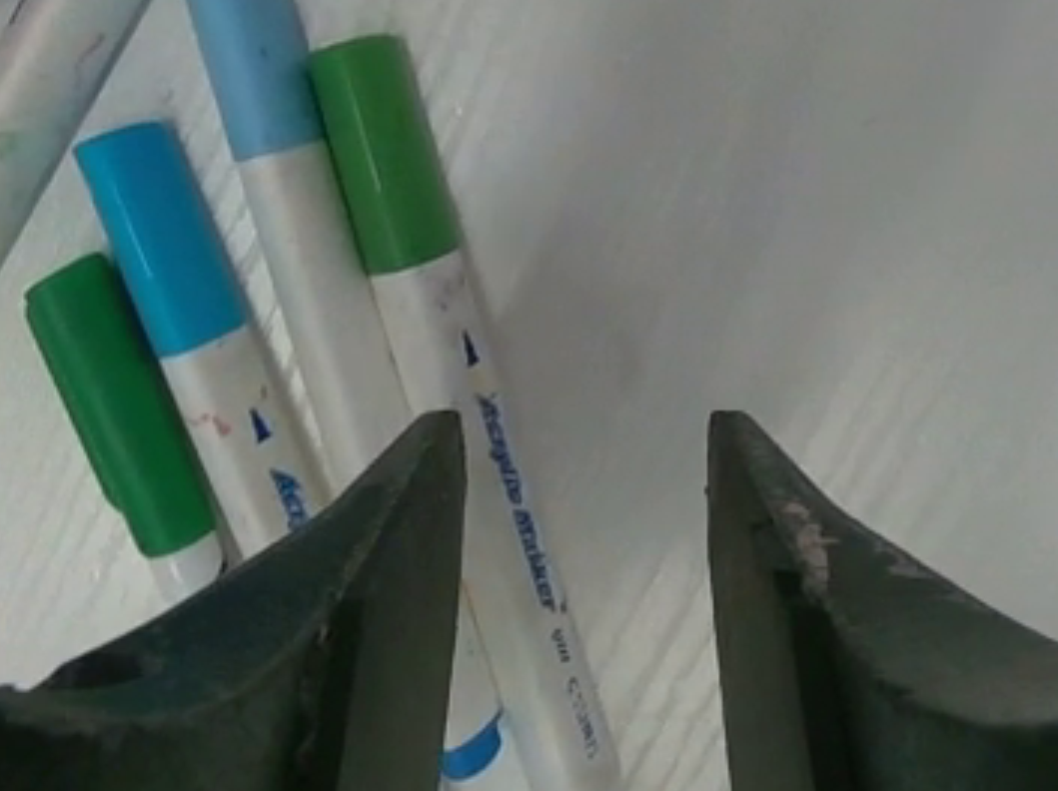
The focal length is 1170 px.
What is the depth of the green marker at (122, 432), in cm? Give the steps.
Real size ≈ 1.3 cm
Edges: (86, 449), (174, 410)
Size in pixels = √((174 − 86)² + (449 − 410)²) = 96 px
Distance from the camera = focal length × real size ÷ size in pixels = 1170 × 1.3 ÷ 96 = 15.8 cm
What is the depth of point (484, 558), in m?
0.16
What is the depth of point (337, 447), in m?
0.16
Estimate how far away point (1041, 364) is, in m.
0.17
